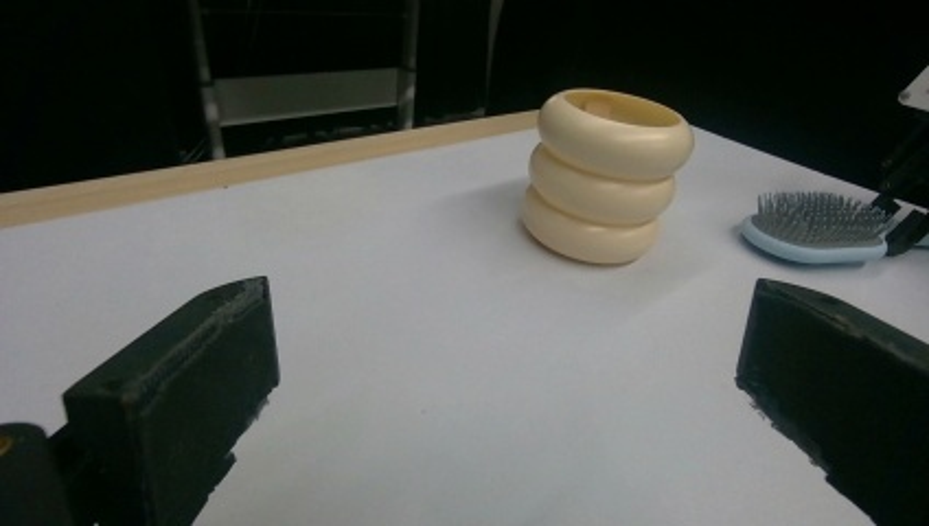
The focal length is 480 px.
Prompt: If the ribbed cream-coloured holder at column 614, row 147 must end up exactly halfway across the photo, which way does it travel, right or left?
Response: left

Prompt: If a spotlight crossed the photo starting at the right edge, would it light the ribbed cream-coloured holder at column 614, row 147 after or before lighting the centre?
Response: before

